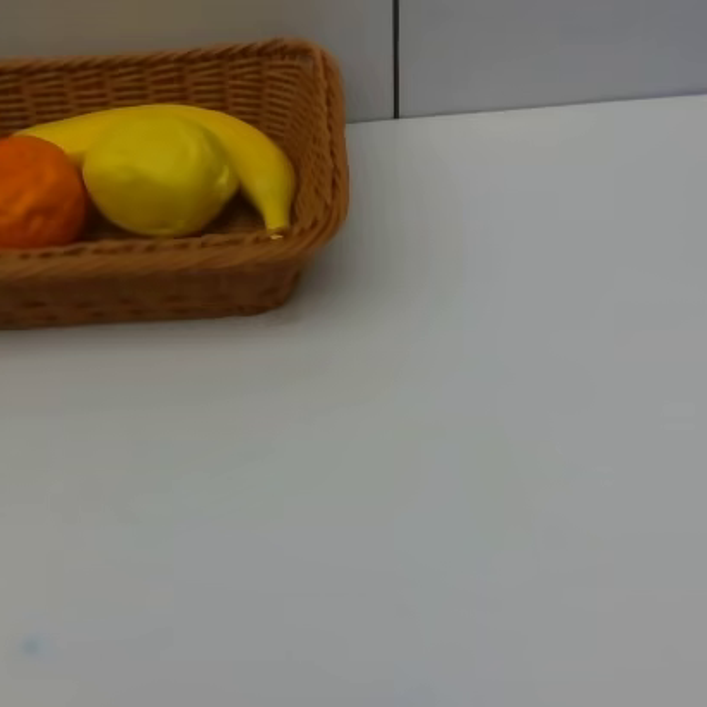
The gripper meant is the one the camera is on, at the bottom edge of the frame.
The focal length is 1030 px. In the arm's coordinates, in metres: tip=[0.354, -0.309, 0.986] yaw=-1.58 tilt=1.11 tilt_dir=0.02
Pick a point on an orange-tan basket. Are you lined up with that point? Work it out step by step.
Orange-tan basket: pixel (79, 284)
Going straight down, the gripper lands: below the picture
Gap right in the picture ≈ -0.116 m
Gap up in the picture ≈ 0.334 m
Picture right, in the arm's axes = (cos(yaw), sin(yaw)) = (cos(-1.58), sin(-1.58)) = (-0.009, -1.000)
Picture up, in the arm's axes = (-sin(yaw), cos(yaw)) = (1.000, -0.009)
Move = gap right * picture right + gap up * picture up = -0.116 * (-0.009, -1.000) + 0.334 * (1.000, -0.009) = (0.335, 0.113) m
Target = tip + move = (0.354, -0.309) + (0.335, 0.113) = (0.689, -0.196) m
Length of the move = sqrt(0.335^2 + 0.113^2) = 0.354 m
Lined up (within 0.02 m)? 0.354 >= 0.02, so no
